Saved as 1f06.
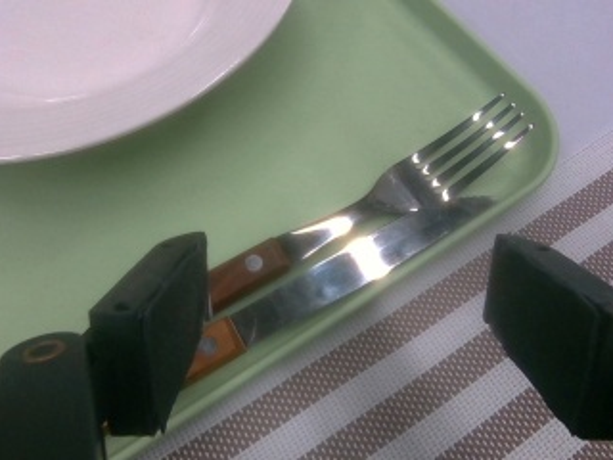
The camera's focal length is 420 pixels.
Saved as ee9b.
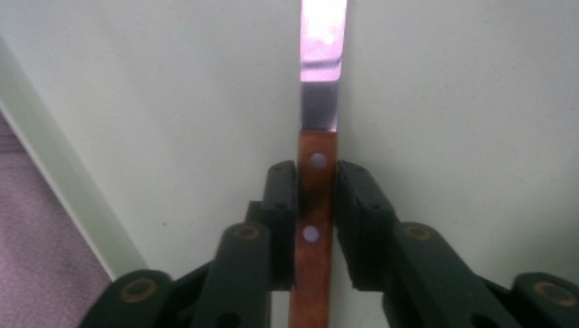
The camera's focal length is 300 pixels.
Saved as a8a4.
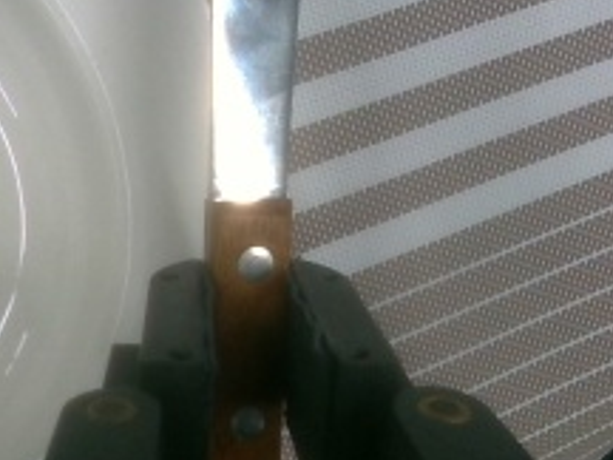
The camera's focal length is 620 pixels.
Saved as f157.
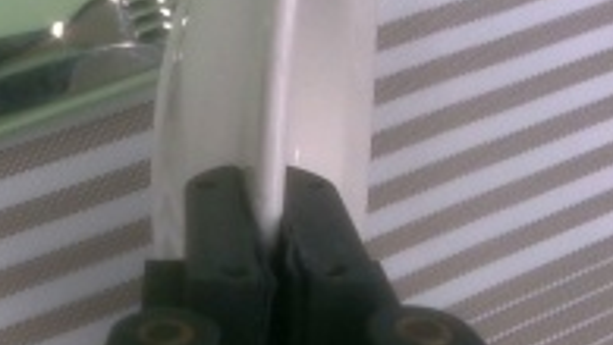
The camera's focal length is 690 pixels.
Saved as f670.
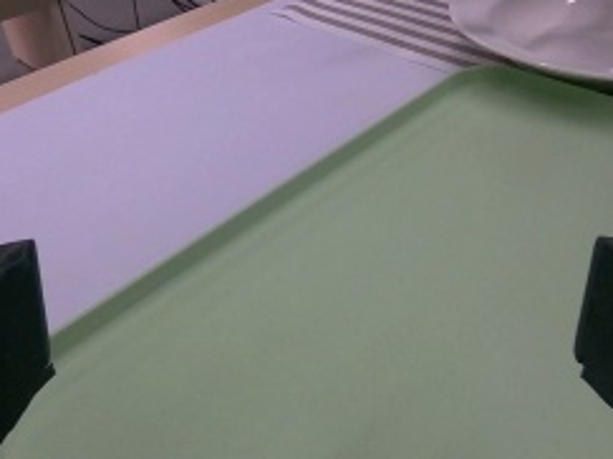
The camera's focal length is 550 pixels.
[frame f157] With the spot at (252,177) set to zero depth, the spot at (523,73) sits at 10.3 inches.
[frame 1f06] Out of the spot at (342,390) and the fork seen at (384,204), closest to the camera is the spot at (342,390).
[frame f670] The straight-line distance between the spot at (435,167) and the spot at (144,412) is 8.2 inches.
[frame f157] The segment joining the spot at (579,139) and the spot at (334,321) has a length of 12.8 inches.
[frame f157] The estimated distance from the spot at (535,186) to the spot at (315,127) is 7.6 inches.
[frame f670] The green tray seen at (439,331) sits 9.4 inches from the camera.
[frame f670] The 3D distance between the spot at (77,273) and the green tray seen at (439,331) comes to 6.9 inches.
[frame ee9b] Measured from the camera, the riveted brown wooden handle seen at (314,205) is 3.6 inches away.
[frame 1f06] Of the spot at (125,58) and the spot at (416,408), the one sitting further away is the spot at (125,58).
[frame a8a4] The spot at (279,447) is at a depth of 3.6 inches.
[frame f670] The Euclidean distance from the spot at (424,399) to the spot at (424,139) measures 7.1 inches.
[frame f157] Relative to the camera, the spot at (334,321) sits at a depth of 3.1 inches.
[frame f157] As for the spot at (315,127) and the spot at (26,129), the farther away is the spot at (26,129).
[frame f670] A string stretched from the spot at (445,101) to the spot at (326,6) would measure 8.5 inches.
